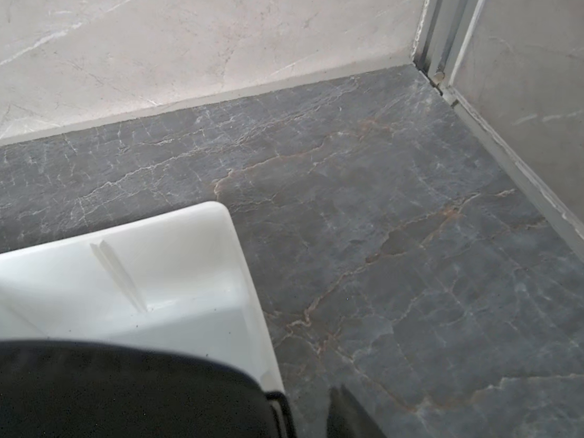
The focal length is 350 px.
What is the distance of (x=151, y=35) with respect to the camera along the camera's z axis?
12.56 inches

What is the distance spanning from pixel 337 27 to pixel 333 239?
23.2cm

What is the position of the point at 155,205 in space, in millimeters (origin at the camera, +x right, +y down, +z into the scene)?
(-109, -11, 269)

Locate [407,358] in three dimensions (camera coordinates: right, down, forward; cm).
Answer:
(5.9, 6.9, 20.9)

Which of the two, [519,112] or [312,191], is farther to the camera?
[519,112]

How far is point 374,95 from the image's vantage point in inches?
13.73

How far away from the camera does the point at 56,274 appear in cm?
16.8

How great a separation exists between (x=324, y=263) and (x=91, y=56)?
0.946 feet

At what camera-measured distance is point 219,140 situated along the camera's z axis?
31.3cm

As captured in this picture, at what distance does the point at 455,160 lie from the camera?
0.30 m

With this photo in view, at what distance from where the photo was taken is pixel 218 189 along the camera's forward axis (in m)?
0.28

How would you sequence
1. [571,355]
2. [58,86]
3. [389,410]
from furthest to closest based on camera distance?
[58,86]
[571,355]
[389,410]

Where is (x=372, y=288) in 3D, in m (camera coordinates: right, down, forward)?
(0.047, 0.039, 0.232)

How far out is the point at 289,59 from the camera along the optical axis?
1.247 feet

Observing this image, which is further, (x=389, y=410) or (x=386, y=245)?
(x=386, y=245)

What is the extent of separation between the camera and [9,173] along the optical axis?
29.0cm

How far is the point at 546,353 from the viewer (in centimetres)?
21.5

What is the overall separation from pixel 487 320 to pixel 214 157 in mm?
217

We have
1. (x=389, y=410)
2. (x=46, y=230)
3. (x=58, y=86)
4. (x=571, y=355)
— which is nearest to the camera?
(x=389, y=410)

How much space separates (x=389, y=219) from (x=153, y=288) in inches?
6.48

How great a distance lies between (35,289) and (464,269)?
0.25m

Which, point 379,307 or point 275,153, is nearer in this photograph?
point 379,307

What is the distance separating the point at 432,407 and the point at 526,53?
0.943ft
